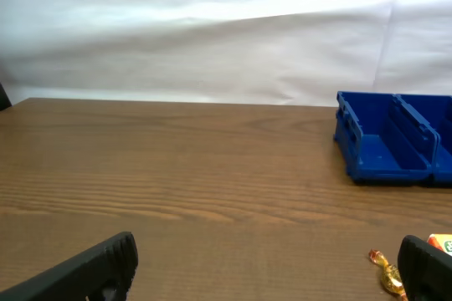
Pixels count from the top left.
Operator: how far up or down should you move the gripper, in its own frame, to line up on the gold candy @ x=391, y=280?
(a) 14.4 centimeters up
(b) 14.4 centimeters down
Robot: (b)
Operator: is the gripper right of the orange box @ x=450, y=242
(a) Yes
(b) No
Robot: (b)
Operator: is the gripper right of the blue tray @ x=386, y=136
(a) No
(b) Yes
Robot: (a)
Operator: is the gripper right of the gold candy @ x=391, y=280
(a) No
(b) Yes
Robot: (a)
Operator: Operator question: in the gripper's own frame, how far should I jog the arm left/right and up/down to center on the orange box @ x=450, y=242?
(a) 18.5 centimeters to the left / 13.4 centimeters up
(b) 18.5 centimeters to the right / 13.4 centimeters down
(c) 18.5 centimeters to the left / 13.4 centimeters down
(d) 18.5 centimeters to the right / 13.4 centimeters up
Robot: (b)
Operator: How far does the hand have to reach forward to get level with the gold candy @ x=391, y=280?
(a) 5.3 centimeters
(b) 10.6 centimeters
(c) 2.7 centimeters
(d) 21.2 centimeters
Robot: (b)
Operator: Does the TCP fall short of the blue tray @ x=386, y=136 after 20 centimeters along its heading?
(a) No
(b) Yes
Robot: (b)
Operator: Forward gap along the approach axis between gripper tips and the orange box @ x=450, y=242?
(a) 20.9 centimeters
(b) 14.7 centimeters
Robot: (b)
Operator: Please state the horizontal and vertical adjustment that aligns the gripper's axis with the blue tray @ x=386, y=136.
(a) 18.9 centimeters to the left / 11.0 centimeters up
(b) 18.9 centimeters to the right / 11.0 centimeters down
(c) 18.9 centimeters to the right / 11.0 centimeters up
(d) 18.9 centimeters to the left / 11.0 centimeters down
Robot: (b)
